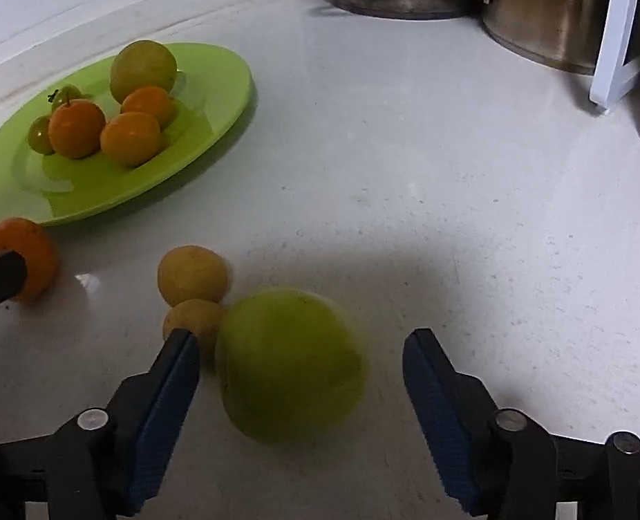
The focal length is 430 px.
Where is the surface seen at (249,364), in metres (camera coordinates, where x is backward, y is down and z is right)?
(-0.113, 0.029, -0.019)

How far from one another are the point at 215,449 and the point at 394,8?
391 mm

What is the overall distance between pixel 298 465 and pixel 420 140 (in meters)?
0.185

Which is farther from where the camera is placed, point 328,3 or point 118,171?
point 328,3

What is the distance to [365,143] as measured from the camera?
237 millimetres

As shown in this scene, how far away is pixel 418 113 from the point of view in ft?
0.834

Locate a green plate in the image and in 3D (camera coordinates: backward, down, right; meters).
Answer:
(212, 105), at (-0.255, -0.098, -0.069)

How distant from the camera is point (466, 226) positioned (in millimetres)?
192

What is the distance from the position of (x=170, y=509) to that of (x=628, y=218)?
0.249 meters

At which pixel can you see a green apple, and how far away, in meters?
[291, 364], 0.111 meters

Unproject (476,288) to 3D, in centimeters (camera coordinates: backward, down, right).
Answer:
(-17.1, 1.3, 6.6)

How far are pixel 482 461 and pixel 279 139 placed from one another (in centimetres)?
21.4

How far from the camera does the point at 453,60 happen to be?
30.0 cm

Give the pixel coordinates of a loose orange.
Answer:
[29,261]

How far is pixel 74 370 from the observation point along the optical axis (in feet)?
0.514

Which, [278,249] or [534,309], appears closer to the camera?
[534,309]

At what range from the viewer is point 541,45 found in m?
0.285

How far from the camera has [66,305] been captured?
0.179 m

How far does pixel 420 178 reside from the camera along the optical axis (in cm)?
21.5

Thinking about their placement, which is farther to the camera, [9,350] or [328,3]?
[328,3]
